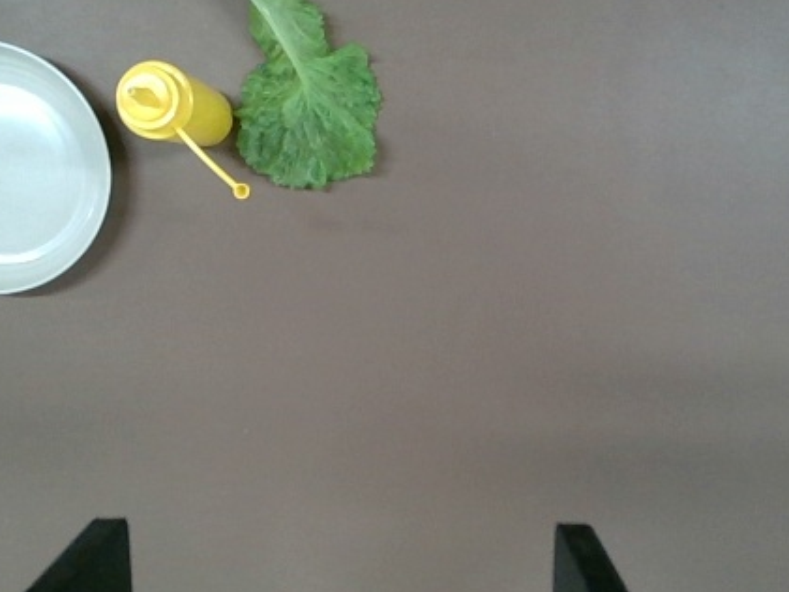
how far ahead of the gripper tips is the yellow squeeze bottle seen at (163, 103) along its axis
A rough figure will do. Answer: Roughly 29 centimeters
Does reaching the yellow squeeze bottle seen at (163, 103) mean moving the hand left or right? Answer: Left
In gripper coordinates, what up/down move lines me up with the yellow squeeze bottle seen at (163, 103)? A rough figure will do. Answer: 13 centimeters up
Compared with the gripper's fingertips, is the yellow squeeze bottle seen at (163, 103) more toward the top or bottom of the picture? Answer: Top
